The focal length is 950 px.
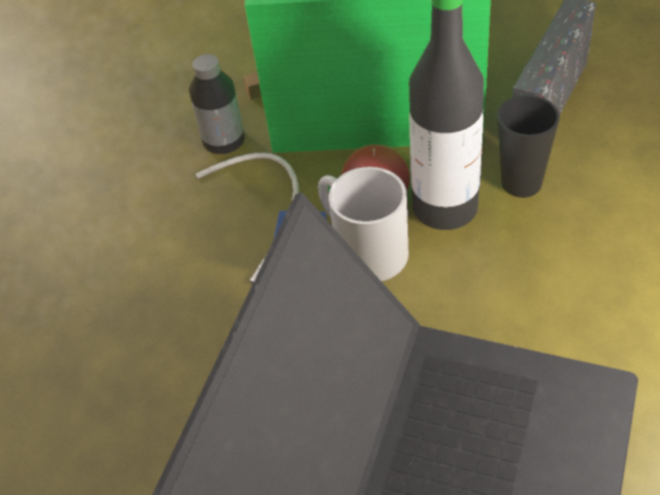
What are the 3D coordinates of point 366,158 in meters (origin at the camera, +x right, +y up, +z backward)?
(0.041, 0.099, -1.055)

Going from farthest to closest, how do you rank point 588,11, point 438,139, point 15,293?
1. point 588,11
2. point 15,293
3. point 438,139

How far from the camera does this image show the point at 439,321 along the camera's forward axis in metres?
0.993

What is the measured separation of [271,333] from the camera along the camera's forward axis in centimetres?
81.2

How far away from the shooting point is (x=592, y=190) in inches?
42.95

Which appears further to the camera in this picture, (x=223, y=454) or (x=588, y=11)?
(x=588, y=11)

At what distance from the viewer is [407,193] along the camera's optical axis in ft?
3.652

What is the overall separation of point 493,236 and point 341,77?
0.250 m

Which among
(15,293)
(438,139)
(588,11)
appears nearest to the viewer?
(438,139)

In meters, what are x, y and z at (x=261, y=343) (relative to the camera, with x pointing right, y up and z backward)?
(-0.058, -0.081, -0.801)

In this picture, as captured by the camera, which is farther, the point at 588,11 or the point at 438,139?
the point at 588,11

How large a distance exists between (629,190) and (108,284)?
0.603 meters

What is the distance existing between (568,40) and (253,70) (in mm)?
420

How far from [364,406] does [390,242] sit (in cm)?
18.9

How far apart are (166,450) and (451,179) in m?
0.404

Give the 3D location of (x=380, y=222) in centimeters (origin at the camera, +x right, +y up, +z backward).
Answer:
(5.1, 2.6, -96.0)

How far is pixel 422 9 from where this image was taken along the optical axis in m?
1.008

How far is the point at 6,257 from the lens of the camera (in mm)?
1104

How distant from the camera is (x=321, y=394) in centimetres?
84.5

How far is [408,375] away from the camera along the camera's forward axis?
93.9cm

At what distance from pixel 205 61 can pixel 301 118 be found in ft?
0.426

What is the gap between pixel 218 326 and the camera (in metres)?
1.014

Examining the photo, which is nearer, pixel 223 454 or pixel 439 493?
pixel 223 454
